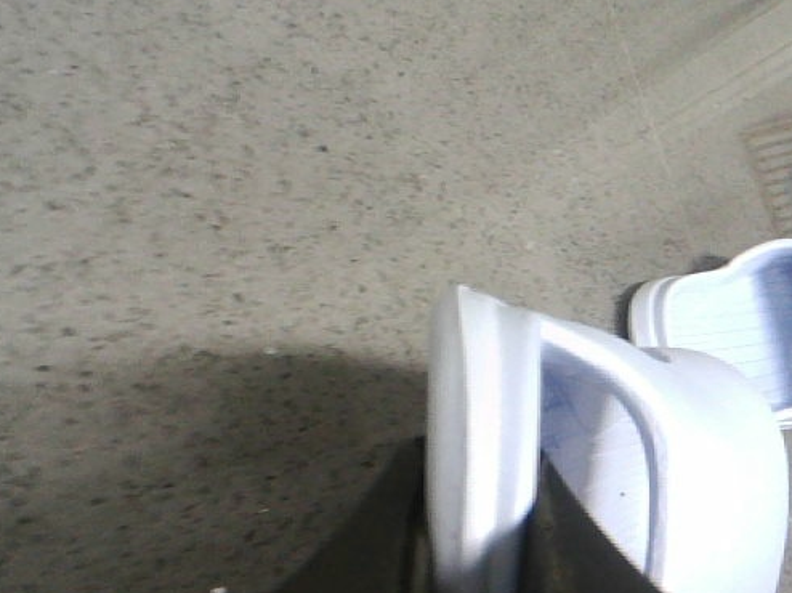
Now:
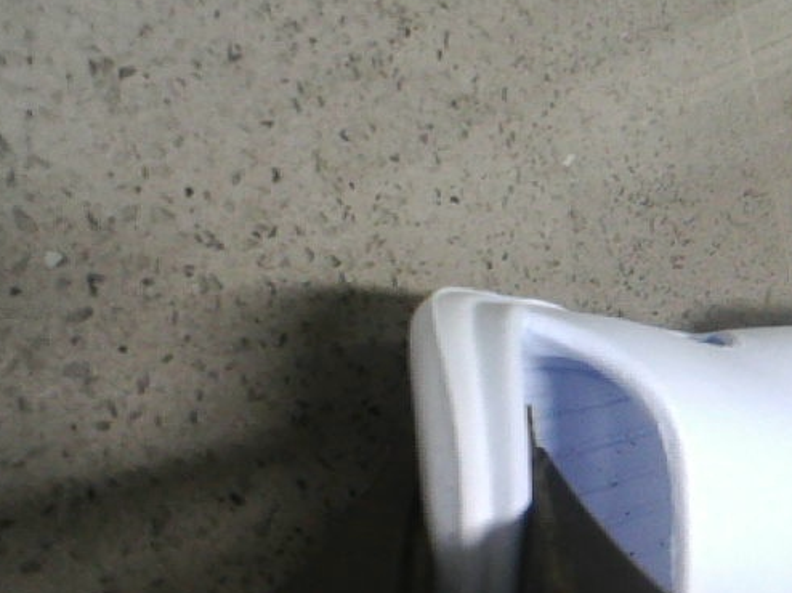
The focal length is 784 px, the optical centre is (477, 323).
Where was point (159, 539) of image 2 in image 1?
[341, 484]
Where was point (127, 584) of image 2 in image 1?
[331, 506]
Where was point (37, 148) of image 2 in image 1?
[254, 296]
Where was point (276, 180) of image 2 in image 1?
[362, 291]
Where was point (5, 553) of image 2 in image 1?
[278, 491]
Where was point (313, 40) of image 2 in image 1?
[367, 208]
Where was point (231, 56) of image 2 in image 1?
[329, 228]
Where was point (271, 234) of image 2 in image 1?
[365, 321]
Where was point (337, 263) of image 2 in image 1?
[401, 332]
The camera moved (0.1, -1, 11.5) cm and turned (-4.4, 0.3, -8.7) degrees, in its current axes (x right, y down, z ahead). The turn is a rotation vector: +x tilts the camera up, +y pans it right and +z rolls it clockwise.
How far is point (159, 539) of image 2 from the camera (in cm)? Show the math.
Same point in image 1: (341, 484)
Lens distortion: small
With the camera's turn undone = (341, 484) rotated by (4.4, -0.3, 8.7) degrees = (320, 400)
Disparity in x = 320 - 159 = 161 px
Pixels from centre = 320 - 477 = -157 px
Depth = (focal length * move right - pixels from centre * move ahead) / disparity = (784 * 0.1 - (-157) * 11.5) / 161 = (78.4 - (-1805.5)) / 161 = 1883.9 / 161 = 11.7 cm
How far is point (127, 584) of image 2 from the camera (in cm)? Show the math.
Same point in image 1: (331, 506)
Lens distortion: small
With the camera's turn undone = (331, 506) rotated by (4.4, -0.3, 8.7) degrees = (308, 420)
Disparity in x = 308 - 127 = 181 px
Pixels from centre = 308 - 477 = -169 px
Depth = (focal length * move right - pixels from centre * move ahead) / disparity = (784 * 0.1 - (-169) * 11.5) / 181 = (78.4 - (-1943.5)) / 181 = 2021.9 / 181 = 11.2 cm
